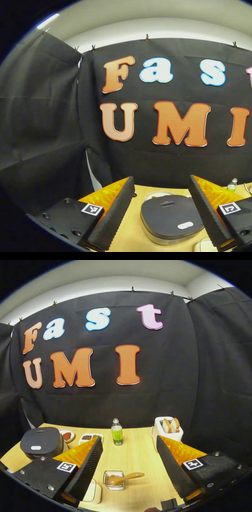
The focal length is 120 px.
Where along the depth axis is the surface at [214, 189], counting from the camera? Tell me briefly.
Maybe 7.8 cm.
From this vantage point, how far off is the surface at [124, 91]? Tell me briefly.
About 82.5 cm.
Give me the depth of the surface at [119, 166]. Tell me briefly.
Roughly 96.0 cm from the viewpoint.
